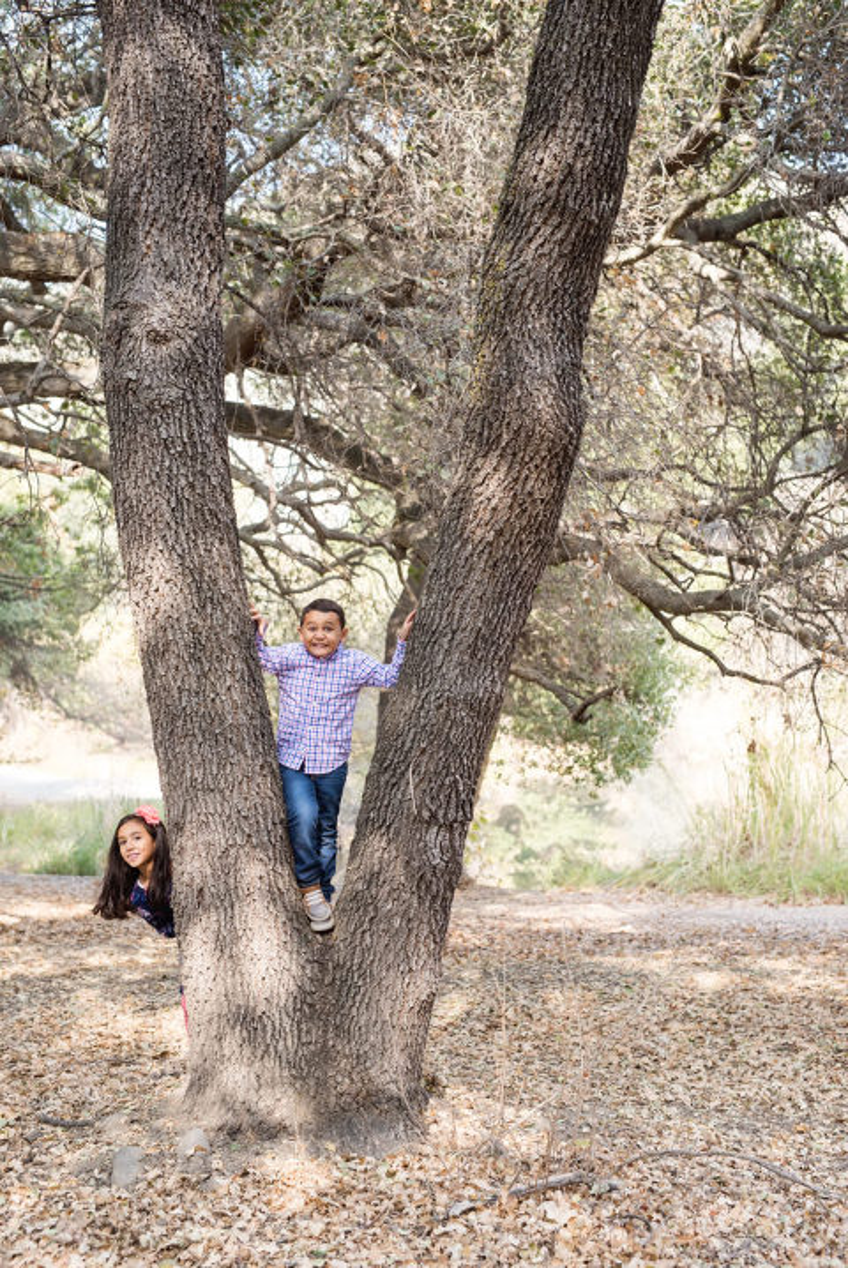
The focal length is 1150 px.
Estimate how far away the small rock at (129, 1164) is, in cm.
300.2
